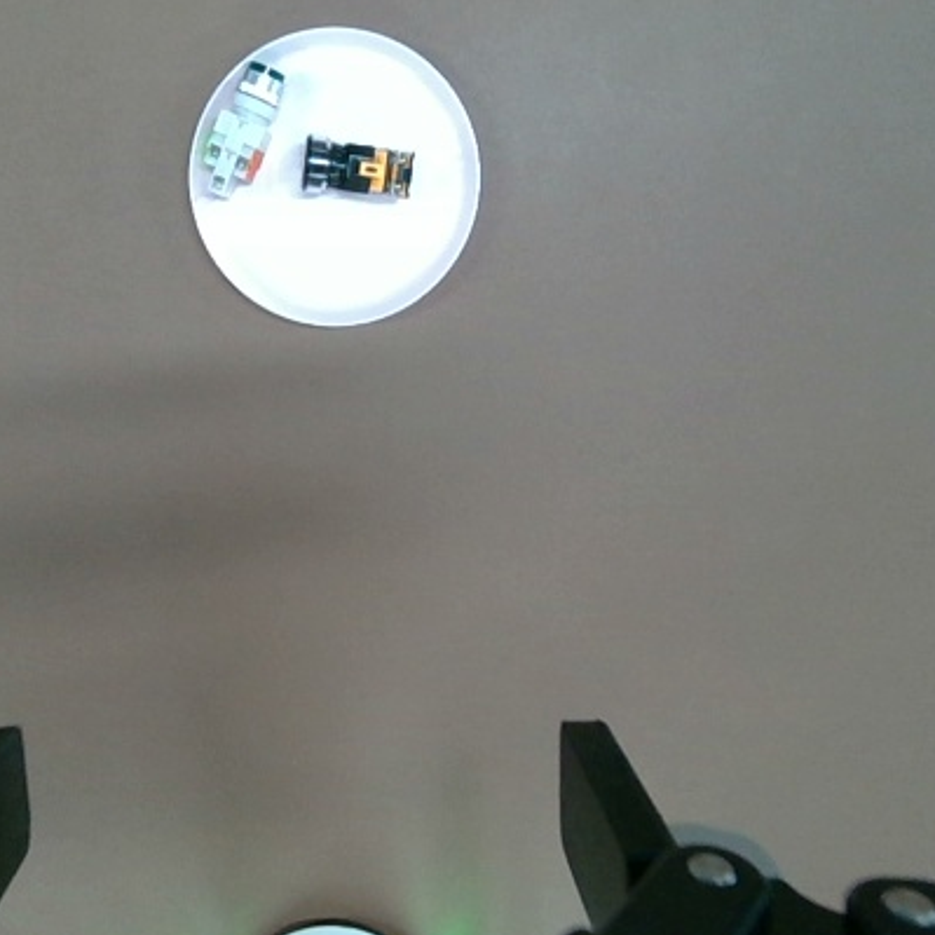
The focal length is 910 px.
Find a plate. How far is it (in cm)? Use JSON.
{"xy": [333, 256], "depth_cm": 59.9}
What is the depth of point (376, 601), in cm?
65.1
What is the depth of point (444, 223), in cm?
58.9
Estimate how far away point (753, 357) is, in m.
0.61
